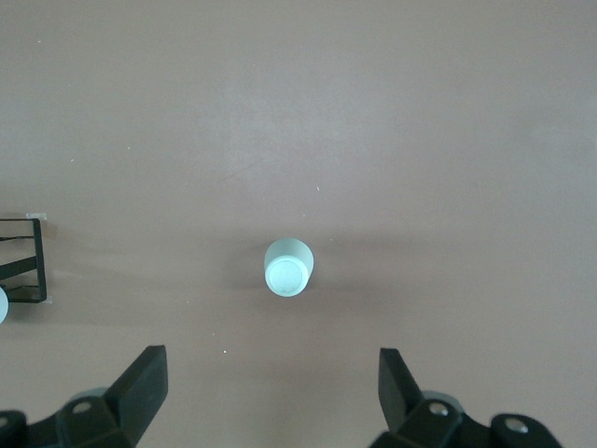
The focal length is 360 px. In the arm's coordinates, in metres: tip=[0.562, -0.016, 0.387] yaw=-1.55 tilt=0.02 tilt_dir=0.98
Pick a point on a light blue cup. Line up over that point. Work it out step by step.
Light blue cup: pixel (289, 257)
Where the gripper would land: (294, 237)
Offset right in the picture ≈ -0.005 m
Offset up in the picture ≈ -0.014 m
Picture right, in the arm's axes = (cos(yaw), sin(yaw)) = (cos(-1.55), sin(-1.55)) = (0.021, -1.000)
Picture up, in the arm's axes = (-sin(yaw), cos(yaw)) = (1.000, 0.021)
Move = offset right · picture right + offset up · picture up = -0.005 · (0.021, -1.000) + (-0.014) · (1.000, 0.021) = (-0.014, 0.005) m
New position = tip + move = (0.562, -0.016) + (-0.014, 0.005) = (0.548, -0.011) m
Distance to move = √((-0.014)² + 0.005²) = 0.015 m
Lined up before the move (within 0.02 m)? 0.015 < 0.02, so yes
